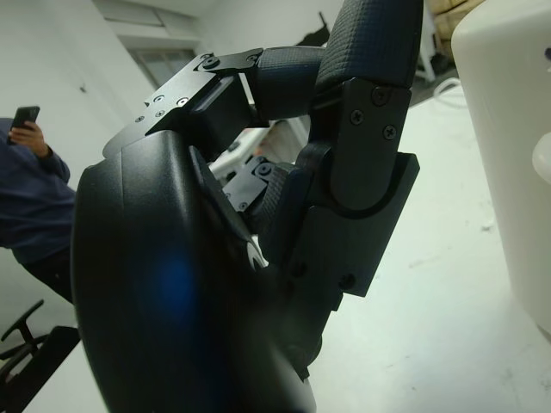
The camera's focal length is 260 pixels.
How far away from the viewer does the spot at pixel 443,314 sit? I need it in meters. Roughly 0.185 m.
How far away from the viewer does the spot at pixel 439,323 sit? I need it in meters. Roughly 0.181 m.
How far away from the viewer does the spot at pixel 420,347 sit? I need it in meters. Roughly 0.176 m.
How far away from the viewer does the spot at pixel 478,323 sit? I need it in meters. Roughly 0.169 m.
How far away from the viewer does the spot at pixel 422,311 sit? I need it in meters. Roughly 0.195 m.
